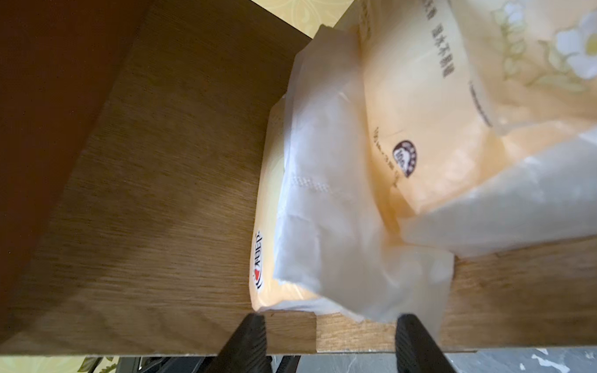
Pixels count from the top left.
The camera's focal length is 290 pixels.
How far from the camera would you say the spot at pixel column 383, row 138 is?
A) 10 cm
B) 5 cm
A
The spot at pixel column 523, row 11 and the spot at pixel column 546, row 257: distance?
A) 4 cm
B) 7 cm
B
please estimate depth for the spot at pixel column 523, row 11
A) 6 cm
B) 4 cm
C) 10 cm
A
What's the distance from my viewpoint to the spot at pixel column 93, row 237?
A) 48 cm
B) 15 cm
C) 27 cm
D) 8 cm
B
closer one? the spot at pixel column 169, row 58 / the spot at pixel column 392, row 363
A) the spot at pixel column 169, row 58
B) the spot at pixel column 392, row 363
A
